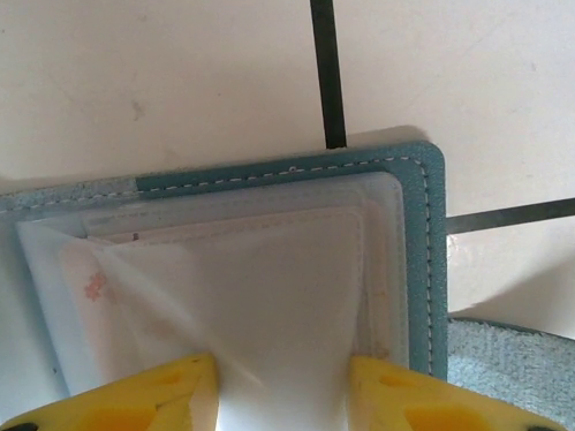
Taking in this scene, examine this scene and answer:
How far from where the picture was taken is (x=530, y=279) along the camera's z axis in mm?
100

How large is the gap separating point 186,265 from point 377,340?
0.042 metres

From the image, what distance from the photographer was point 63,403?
0.069 meters

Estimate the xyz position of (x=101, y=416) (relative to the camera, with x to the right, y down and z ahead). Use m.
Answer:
(-0.029, 0.031, 0.070)

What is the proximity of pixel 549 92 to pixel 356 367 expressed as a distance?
6.3 centimetres

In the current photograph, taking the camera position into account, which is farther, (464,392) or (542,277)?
(542,277)

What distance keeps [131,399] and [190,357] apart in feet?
0.058

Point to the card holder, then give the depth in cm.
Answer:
[432, 255], 9.2 cm

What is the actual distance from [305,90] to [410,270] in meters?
0.041

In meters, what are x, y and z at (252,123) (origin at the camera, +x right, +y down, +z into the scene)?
(-0.006, -0.017, 0.085)

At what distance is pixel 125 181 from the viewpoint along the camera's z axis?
87 millimetres

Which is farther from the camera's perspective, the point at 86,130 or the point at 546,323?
the point at 546,323

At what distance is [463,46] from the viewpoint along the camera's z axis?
0.271 ft

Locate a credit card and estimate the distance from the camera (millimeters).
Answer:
[254,278], 87 millimeters

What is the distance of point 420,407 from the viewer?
0.070 m

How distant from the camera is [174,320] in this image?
0.088 m

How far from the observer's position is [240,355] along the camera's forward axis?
9.2 cm

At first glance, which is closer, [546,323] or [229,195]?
[229,195]

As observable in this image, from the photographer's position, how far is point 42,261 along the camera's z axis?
83 mm
